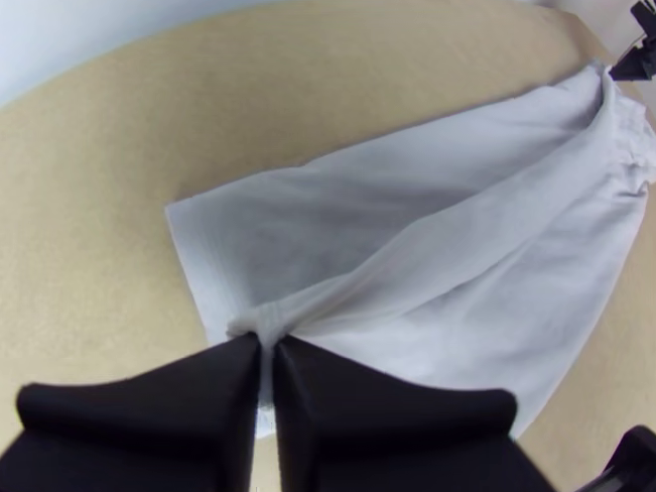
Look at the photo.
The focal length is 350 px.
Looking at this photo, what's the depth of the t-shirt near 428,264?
About 18.5 cm from the camera.
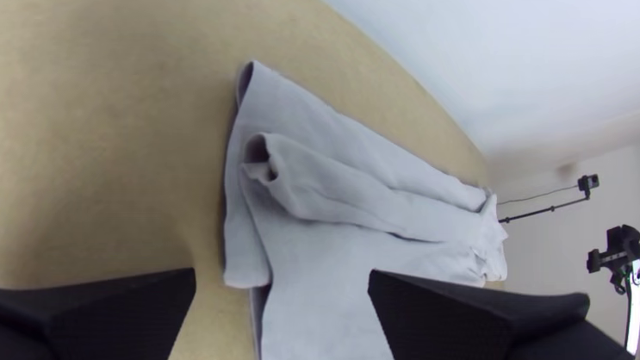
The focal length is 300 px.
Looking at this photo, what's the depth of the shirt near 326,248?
About 15.5 cm from the camera.
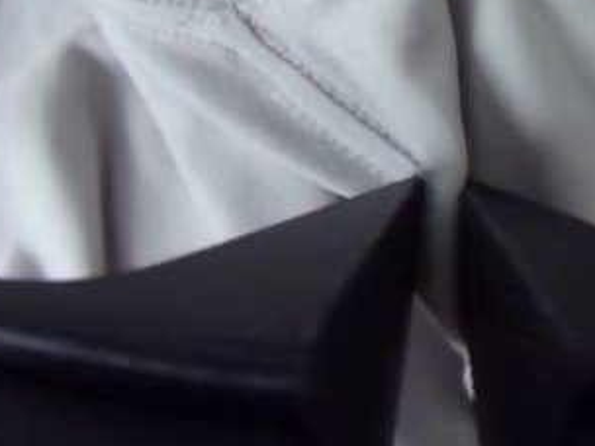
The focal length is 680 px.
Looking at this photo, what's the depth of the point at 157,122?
About 12.1 cm from the camera.
